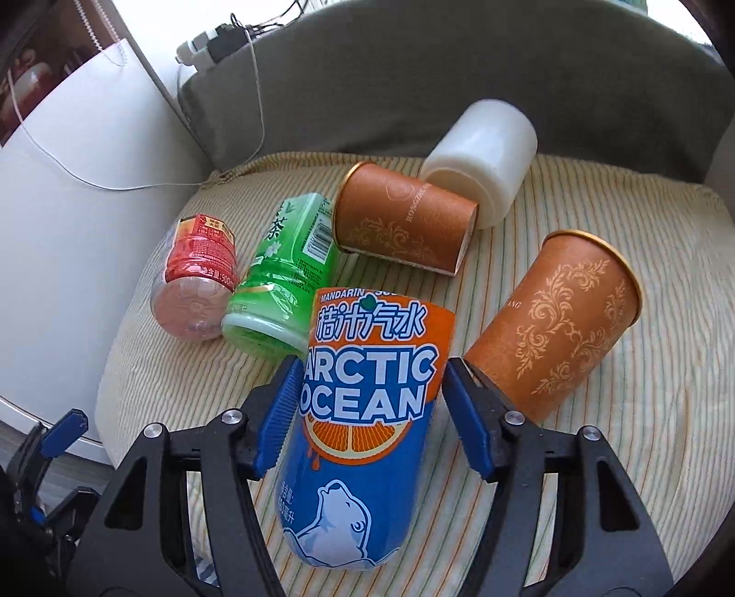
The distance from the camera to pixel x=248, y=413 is 7.6 cm.
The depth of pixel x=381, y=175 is 17.5 cm.
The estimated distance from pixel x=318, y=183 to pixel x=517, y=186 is 22.2 cm.
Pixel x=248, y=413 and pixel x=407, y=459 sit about 5.6 cm from each other.
